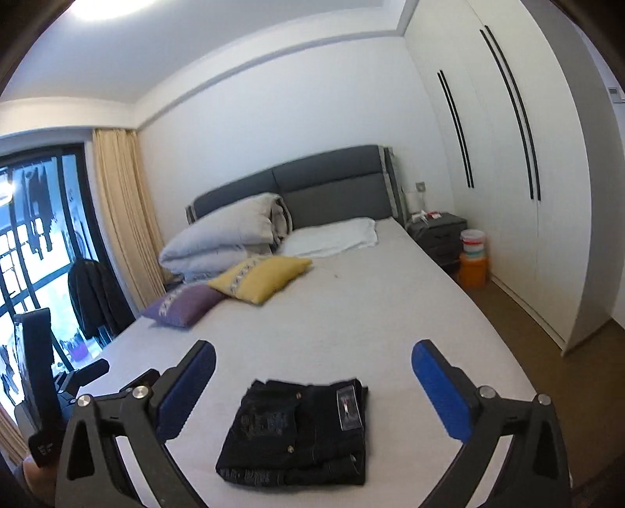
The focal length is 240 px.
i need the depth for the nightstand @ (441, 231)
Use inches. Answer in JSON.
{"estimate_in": 69.0}
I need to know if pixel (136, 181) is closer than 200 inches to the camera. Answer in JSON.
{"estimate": true}
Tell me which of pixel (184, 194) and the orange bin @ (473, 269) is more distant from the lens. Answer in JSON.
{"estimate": "pixel (184, 194)"}
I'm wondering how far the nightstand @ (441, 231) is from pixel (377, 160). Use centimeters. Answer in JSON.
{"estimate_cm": 80.8}
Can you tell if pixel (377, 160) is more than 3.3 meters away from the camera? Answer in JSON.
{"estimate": false}
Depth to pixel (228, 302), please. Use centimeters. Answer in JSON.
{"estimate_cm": 118.6}
